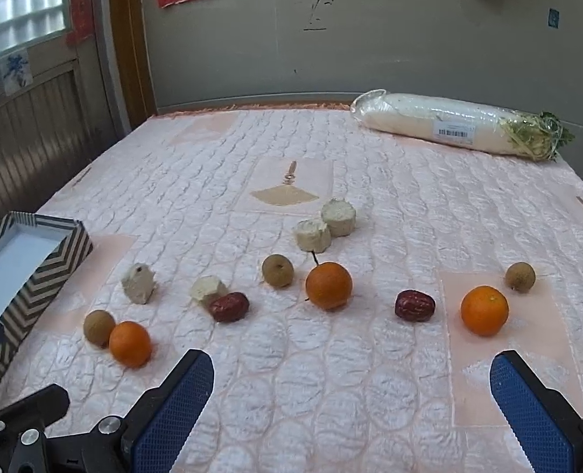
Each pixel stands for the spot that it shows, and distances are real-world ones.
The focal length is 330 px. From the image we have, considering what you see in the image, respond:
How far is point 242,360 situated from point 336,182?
23.1 centimetres

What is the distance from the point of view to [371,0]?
22.81 inches

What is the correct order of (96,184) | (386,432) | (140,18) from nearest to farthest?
(386,432)
(96,184)
(140,18)

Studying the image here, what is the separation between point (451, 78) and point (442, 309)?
643mm

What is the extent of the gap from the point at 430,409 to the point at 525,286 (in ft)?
0.438

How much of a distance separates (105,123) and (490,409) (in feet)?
3.090

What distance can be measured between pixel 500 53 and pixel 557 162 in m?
0.356

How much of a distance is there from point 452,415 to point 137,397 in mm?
203

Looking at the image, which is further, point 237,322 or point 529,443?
point 237,322

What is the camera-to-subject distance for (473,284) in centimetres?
23.6

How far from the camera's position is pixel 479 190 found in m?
0.339

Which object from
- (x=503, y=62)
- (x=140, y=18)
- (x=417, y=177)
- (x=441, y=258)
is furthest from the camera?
(x=140, y=18)

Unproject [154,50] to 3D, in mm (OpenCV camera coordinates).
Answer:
(-397, -511, 759)

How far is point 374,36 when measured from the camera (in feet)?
2.067

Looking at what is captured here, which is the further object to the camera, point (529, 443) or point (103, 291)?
point (103, 291)

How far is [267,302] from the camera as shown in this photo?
0.245 meters

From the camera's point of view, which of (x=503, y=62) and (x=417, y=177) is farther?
(x=503, y=62)

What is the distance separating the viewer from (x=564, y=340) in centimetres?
17.4

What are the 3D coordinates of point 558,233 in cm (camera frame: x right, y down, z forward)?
(27.9, -0.8, 26.8)

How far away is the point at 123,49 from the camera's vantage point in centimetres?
69.7

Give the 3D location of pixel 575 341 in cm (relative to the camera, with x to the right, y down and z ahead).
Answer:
(20.9, 7.7, 17.1)

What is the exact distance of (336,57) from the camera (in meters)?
0.686

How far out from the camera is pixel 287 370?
200 mm
